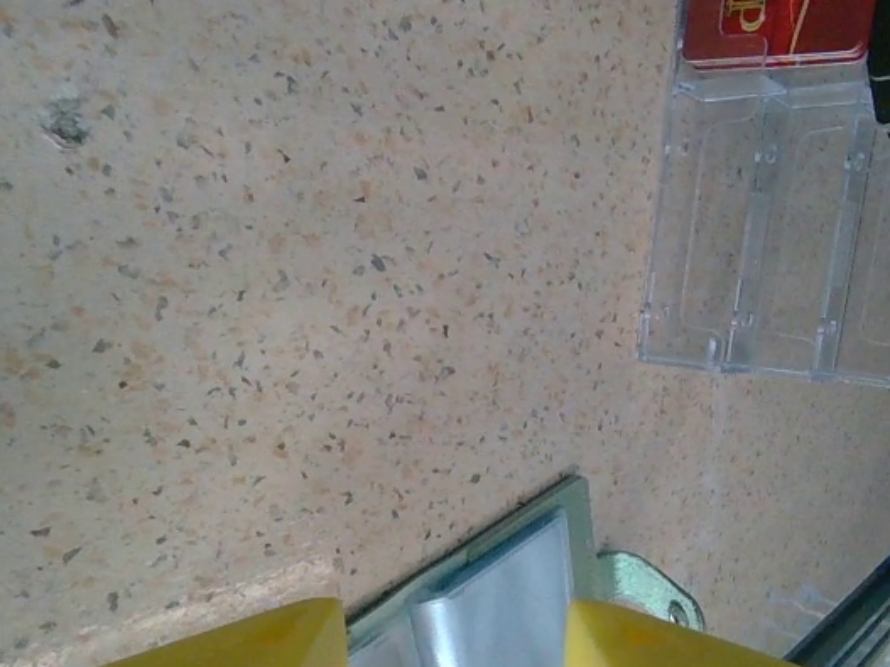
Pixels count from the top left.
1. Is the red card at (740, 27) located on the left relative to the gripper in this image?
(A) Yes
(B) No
B
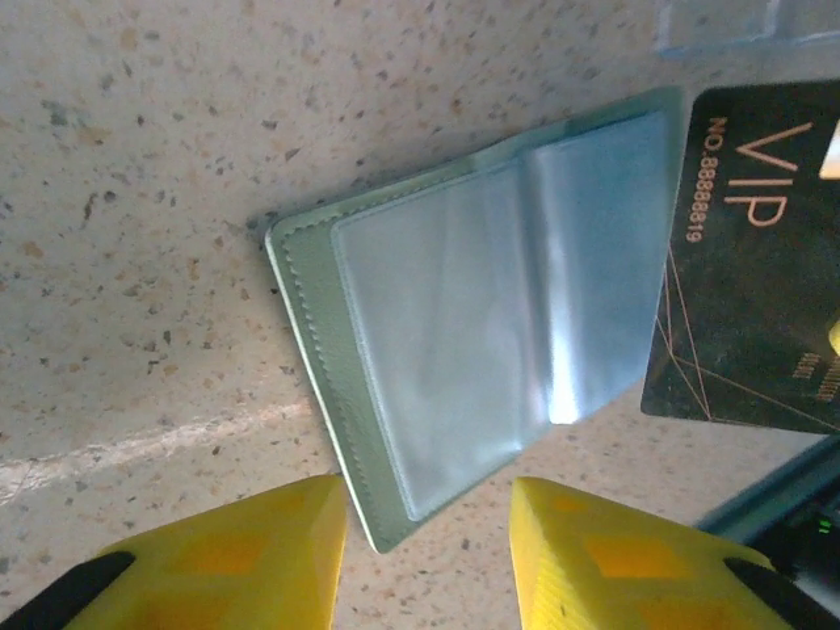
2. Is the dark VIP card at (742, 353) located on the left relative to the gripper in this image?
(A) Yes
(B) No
B
